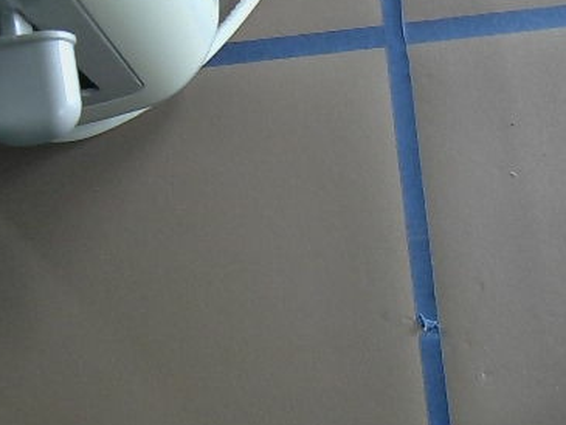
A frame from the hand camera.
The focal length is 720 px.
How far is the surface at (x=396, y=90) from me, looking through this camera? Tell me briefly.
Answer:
That's 33.2 cm.
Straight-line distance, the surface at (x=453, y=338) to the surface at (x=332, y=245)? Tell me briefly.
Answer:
It's about 7.0 cm.
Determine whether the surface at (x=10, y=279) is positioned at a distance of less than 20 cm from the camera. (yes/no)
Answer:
No.
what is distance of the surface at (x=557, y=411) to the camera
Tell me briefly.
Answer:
The surface at (x=557, y=411) sits about 31.8 cm away.
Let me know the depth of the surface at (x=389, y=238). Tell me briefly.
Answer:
About 32.7 cm from the camera.
